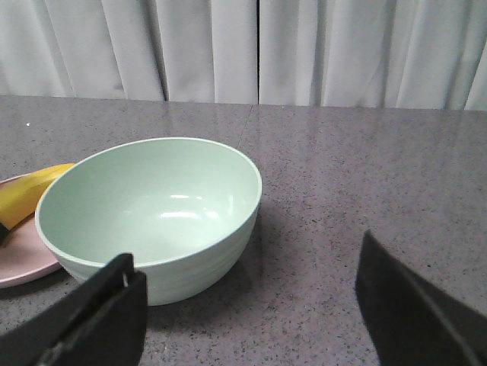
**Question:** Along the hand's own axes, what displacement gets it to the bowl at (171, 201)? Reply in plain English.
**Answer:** You'd move 86 mm to the left, 112 mm down and 299 mm forward.

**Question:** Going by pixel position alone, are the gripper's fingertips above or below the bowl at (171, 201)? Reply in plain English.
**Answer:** In the image, the gripper's fingertips are below the bowl at (171, 201).

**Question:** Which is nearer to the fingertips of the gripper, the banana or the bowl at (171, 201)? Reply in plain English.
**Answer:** The bowl is the closer one.

